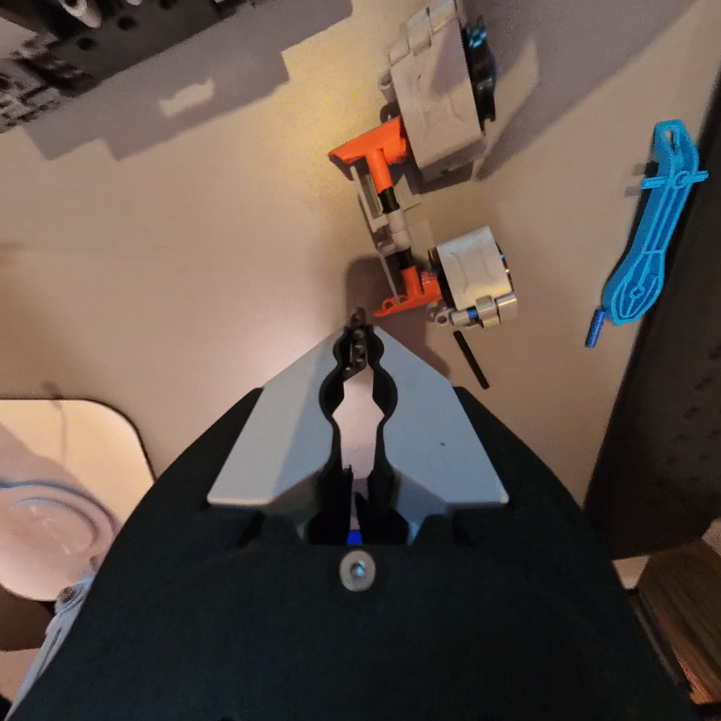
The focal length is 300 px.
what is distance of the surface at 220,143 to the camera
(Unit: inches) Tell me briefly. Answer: The z-distance from the camera to the surface at 220,143 is 5.7 inches.
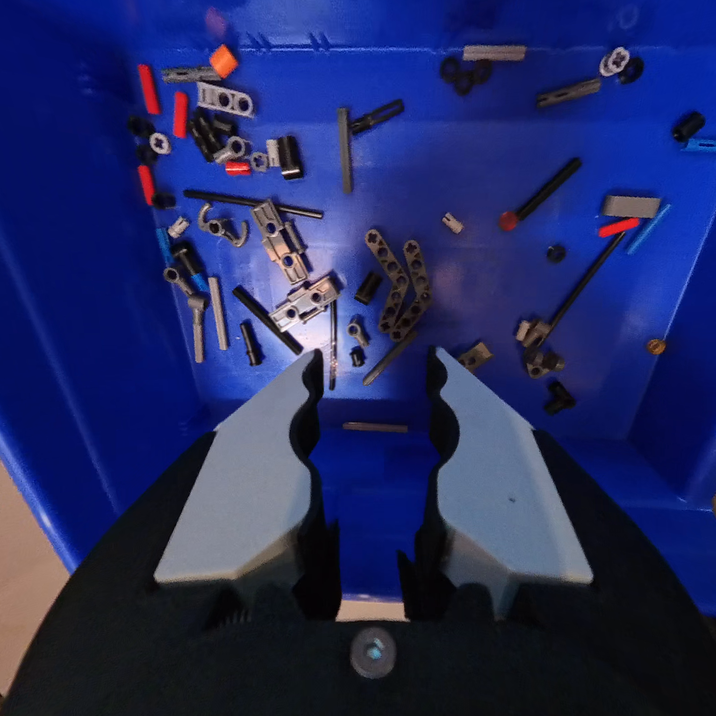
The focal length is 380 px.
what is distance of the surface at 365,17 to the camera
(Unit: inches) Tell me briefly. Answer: The z-distance from the camera to the surface at 365,17 is 5.5 inches.
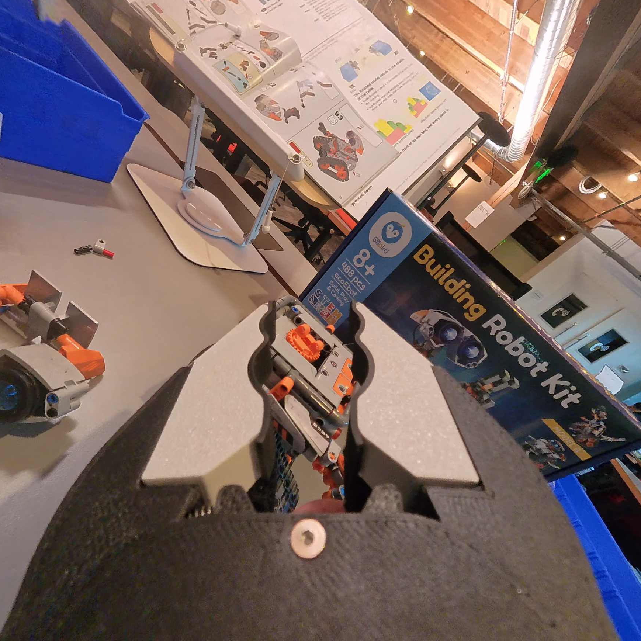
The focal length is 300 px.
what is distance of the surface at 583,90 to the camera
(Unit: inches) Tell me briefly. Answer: The z-distance from the camera to the surface at 583,90 is 125.0 inches.
